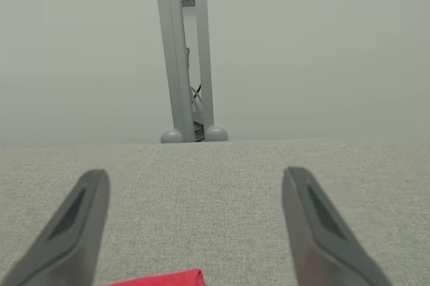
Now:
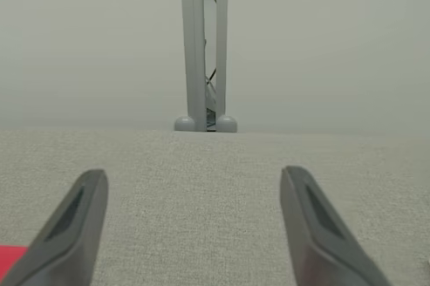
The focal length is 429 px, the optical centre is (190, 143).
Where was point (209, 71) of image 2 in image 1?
[195, 82]
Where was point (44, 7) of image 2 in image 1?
[11, 23]
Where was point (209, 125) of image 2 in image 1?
[198, 137]
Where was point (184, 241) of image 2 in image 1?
[163, 271]
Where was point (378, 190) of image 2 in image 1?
[391, 193]
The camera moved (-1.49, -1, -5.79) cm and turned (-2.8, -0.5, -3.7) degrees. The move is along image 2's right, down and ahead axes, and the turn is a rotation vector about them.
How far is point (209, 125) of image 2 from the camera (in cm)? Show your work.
Same point in image 1: (198, 137)
Lens distortion: small
Corrected for the turn = (198, 137) rotated by (2.8, 0.5, 3.7) degrees = (203, 117)
Parallax in y = 117 - 125 = -8 px, too small to triangulate
Estimated depth ~ 83.2 cm
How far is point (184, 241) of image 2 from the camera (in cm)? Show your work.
Same point in image 1: (163, 271)
Lens distortion: small
Corrected for the turn = (163, 271) rotated by (2.8, 0.5, 3.7) degrees = (160, 247)
Parallax in x = 160 - 184 = -24 px
Pixels from centre = 160 - 190 = -30 px
Depth = (focal length * move right - pixels from centre * move ahead) / parallax = (429 * (-1.49) - (-30) * (-5.79)) / (-24) = (-639.21 - 173.7) / (-24) = -812.91 / (-24) = 33.9 cm
